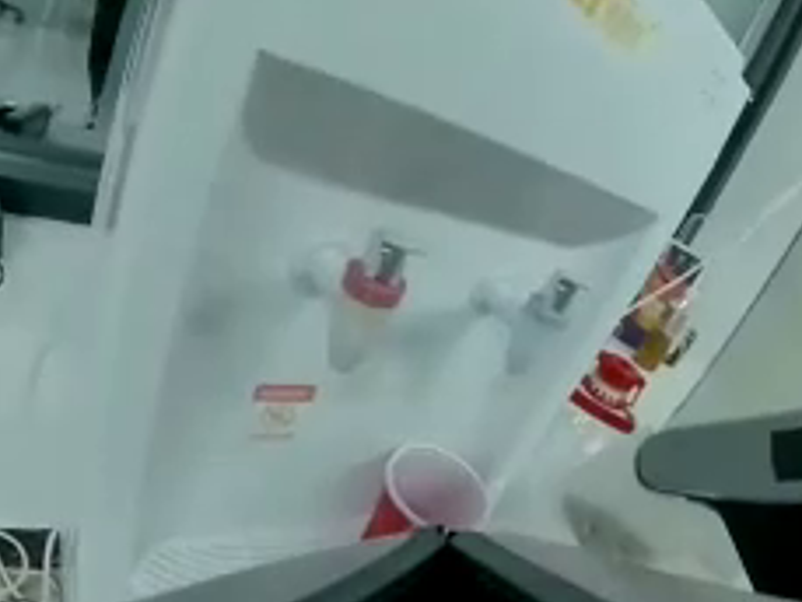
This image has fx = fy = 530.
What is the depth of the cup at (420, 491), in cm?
36.9
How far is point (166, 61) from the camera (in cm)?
14.0
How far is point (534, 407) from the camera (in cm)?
36.7
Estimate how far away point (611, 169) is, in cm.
25.3
